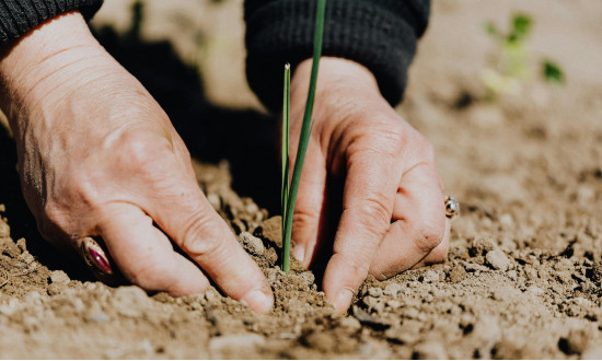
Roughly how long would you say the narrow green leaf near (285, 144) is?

8.5 centimetres

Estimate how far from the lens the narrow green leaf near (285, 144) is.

33.2 centimetres

